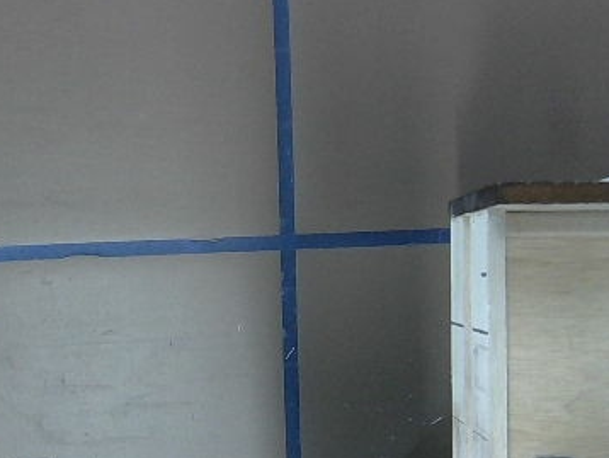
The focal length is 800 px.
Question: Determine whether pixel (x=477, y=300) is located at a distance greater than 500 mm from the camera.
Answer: No

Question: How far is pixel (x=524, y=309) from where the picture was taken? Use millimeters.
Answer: 415 mm

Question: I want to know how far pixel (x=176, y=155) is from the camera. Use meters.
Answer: 0.505 m

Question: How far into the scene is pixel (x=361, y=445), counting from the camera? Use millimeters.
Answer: 528 mm

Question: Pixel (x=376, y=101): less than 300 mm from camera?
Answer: No

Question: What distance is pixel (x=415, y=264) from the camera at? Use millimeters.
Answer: 524 mm

